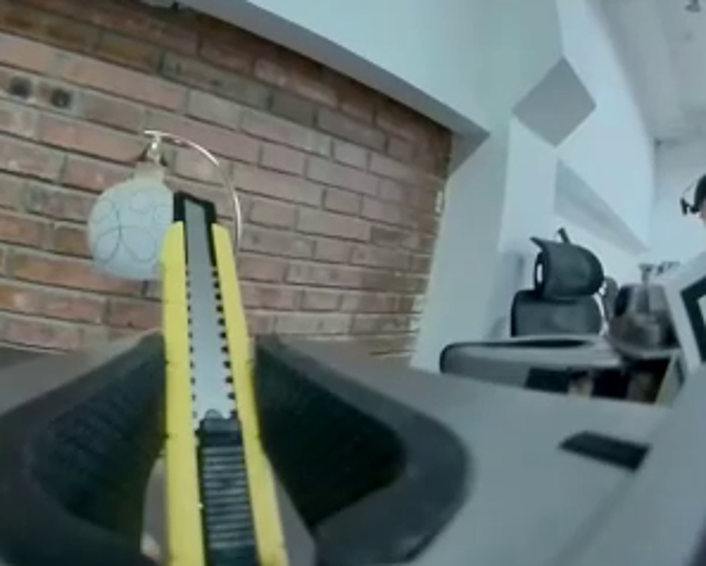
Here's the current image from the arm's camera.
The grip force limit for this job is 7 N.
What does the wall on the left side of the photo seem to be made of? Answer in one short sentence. The wall seems to be made of brick.
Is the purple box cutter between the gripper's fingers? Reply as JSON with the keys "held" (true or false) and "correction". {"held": true, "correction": "The box cutter is yellow and black, not purple."}
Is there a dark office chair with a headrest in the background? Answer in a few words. Yes, there is.
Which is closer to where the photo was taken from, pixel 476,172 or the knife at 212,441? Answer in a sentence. The nearer one is the knife at 212,441.
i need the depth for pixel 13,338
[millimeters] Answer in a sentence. I'd estimate 435 mm.
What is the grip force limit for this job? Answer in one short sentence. The grip force limit is 7 N.
